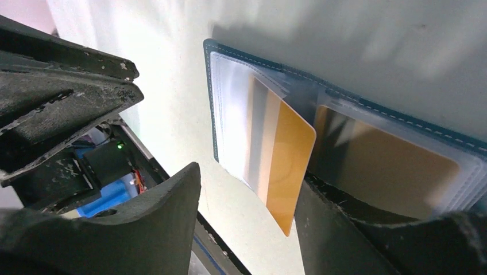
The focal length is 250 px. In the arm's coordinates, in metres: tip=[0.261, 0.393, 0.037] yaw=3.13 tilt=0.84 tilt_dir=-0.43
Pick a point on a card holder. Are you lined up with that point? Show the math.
Card holder: at (406, 164)
Where the gripper would land if lowered vertically: (252, 161)
Offset right in the image ~ 0.074 m
Offset up in the image ~ 0.030 m
Image right, in the arm's axes = (cos(yaw), sin(yaw)) = (cos(3.13), sin(3.13)) = (-1.000, 0.012)
Image up, in the arm's axes = (-sin(yaw), cos(yaw)) = (-0.012, -1.000)
Move = offset right * image right + offset up * image up = 0.074 * (-1.000, 0.012) + 0.030 * (-0.012, -1.000) = (-0.074, -0.029) m
Goal = tip + move = (0.261, 0.393) + (-0.074, -0.029) = (0.187, 0.364) m
Distance to move = sqrt((-0.074)**2 + (-0.029)**2) = 0.079 m
Lined up (within 0.02 m)? 0.079 >= 0.02, so no
